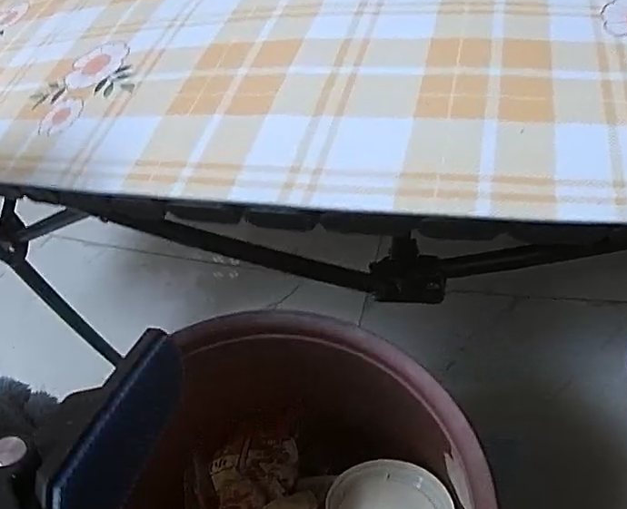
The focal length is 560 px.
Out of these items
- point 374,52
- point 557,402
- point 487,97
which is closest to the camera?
point 487,97

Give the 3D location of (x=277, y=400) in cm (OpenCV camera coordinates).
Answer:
(-2.8, 10.7, 40.1)

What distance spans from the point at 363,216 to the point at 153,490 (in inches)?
12.17

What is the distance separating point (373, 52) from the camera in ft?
0.711

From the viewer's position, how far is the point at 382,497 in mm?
380

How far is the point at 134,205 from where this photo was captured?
0.207 meters

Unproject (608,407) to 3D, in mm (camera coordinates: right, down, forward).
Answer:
(329, 188, 564)

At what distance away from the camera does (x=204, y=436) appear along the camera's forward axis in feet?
1.339

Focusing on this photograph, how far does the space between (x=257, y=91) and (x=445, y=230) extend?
0.100 meters

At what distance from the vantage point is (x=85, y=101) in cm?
25.3

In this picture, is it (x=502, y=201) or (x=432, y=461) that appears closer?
(x=502, y=201)

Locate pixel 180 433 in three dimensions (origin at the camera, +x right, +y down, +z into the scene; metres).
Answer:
(-0.101, 0.133, 0.393)

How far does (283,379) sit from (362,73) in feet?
0.777

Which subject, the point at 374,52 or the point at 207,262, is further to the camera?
the point at 207,262

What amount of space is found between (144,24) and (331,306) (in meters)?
0.512

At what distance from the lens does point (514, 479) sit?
55.5 cm

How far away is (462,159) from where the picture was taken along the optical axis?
174 millimetres

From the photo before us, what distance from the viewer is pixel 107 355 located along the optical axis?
2.250 feet

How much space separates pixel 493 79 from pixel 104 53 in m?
0.206

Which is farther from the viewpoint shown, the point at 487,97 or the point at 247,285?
the point at 247,285

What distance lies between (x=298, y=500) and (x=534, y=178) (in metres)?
0.277

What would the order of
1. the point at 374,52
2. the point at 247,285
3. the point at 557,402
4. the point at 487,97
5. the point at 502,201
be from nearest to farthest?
1. the point at 502,201
2. the point at 487,97
3. the point at 374,52
4. the point at 557,402
5. the point at 247,285

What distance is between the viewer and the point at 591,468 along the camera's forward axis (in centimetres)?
53.3
